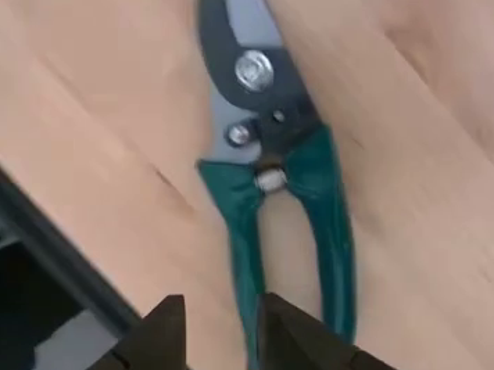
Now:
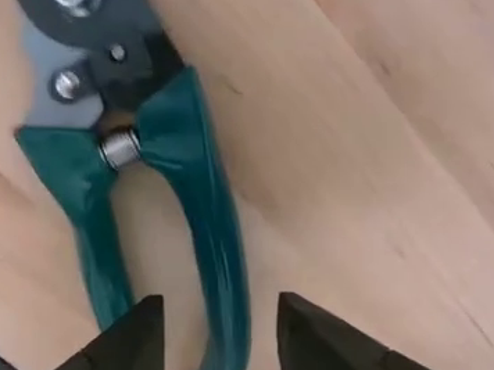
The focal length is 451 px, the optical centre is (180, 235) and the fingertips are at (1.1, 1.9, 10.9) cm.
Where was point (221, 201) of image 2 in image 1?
[341, 222]
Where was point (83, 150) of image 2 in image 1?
[243, 179]
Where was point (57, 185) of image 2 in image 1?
[222, 203]
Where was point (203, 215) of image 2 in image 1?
[326, 232]
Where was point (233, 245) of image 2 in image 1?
[348, 257]
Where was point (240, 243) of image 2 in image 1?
[353, 256]
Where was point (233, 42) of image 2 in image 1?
[360, 109]
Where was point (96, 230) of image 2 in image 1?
[247, 239]
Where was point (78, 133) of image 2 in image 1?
[241, 167]
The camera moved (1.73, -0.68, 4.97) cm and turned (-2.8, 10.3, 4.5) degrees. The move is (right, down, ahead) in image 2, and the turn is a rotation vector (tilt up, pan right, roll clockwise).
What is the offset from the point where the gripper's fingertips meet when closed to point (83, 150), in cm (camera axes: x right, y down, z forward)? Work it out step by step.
Match in image 1: (243, 179)
Lens distortion: small
Corrected for the turn = (243, 179) rotated by (2.8, -10.3, -4.5) degrees = (156, 155)
Parallax in x = 156 - 83 = 73 px
Pixels from centre = 156 - 180 = -24 px
Depth = (focal length * move right - pixels from centre * move ahead) / parallax = (451 * 1.73 - (-24) * 4.97) / 73 = (780.23 - (-119.28)) / 73 = 899.51 / 73 = 12.3 cm
Right of the camera = (x - centre x) * depth / focal length = (83 - 180) * 12.3 / 451 = -2.6 cm
Down from the camera = (y - centre y) * depth / focal length = (150 - 235) * 12.3 / 451 = -2.3 cm
Offset = (right, down, depth) - fingertips = (-2.6, -2.3, 12.3) - (1.1, 1.9, 10.9) = (-3.7, -4.2, 1.4) cm
Between the fingers? no
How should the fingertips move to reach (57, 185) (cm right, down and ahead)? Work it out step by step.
Match in image 1: (222, 203)
Lens distortion: small
Corrected for the turn = (222, 203) rotated by (2.8, -10.3, -4.5) degrees = (137, 181)
Parallax in x = 137 - 57 = 80 px
Pixels from centre = 137 - 180 = -43 px
Depth = (focal length * move right - pixels from centre * move ahead) / parallax = (451 * 1.73 - (-43) * 4.97) / 80 = (780.23 - (-213.71)) / 80 = 993.94 / 80 = 12.4 cm
Right of the camera = (x - centre x) * depth / focal length = (57 - 180) * 12.4 / 451 = -3.4 cm
Down from the camera = (y - centre y) * depth / focal length = (185 - 235) * 12.4 / 451 = -1.4 cm
Offset = (right, down, depth) - fingertips = (-3.4, -1.4, 12.4) - (1.1, 1.9, 10.9) = (-4.5, -3.3, 1.5) cm
Between the fingers? no
